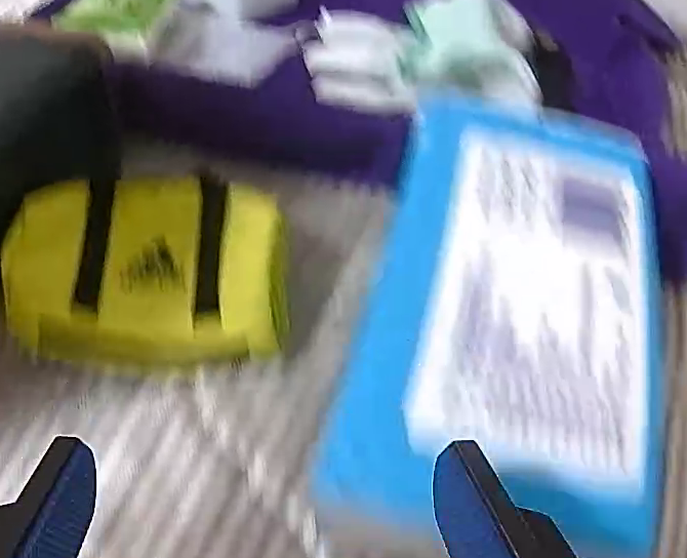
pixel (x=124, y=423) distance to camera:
208 millimetres
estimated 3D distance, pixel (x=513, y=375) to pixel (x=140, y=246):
149 millimetres
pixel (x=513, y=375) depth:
158 millimetres
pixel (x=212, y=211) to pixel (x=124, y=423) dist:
86 millimetres
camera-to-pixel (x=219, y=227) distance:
232 millimetres
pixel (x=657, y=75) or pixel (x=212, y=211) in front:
pixel (x=212, y=211)
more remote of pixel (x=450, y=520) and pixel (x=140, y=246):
pixel (x=140, y=246)
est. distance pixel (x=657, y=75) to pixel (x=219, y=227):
236 millimetres
